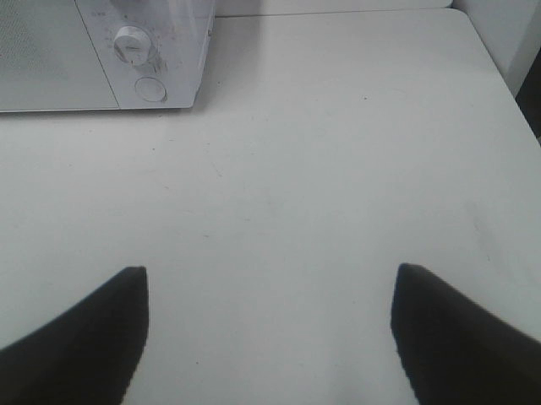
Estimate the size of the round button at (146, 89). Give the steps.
Actual size ≈ 3.5 cm
Edge pixels: (135, 89), (165, 89)
Size in pixels = 165 − 135 = 30 px
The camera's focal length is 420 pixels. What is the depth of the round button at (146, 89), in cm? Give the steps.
Depth = focal length × actual size / size in pixels = 420 × 3.5 / 30 = 49.0 cm
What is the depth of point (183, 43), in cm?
47.6
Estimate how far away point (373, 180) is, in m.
0.461
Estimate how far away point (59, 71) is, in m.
0.489
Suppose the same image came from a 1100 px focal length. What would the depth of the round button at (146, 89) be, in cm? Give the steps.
Depth = focal length × actual size / size in pixels = 1100 × 3.5 / 30 = 128.3 cm
